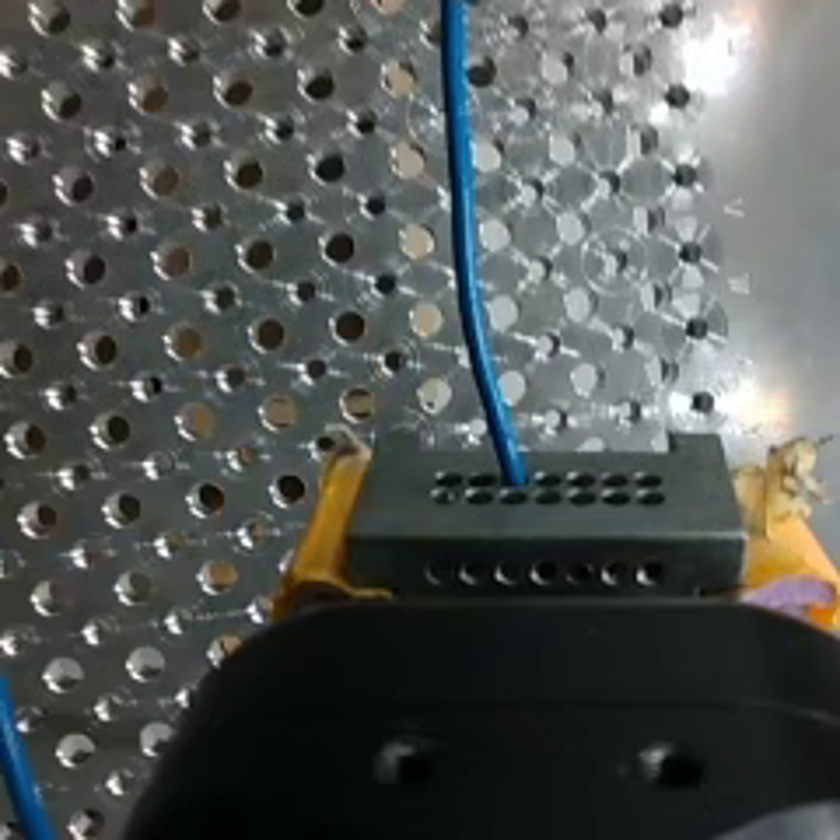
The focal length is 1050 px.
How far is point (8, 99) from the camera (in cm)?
25.5
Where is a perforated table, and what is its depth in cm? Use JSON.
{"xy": [68, 264], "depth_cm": 26.0}
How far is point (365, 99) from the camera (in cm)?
26.8
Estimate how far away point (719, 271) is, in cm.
28.3
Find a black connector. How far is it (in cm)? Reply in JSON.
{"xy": [537, 509], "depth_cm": 12.0}
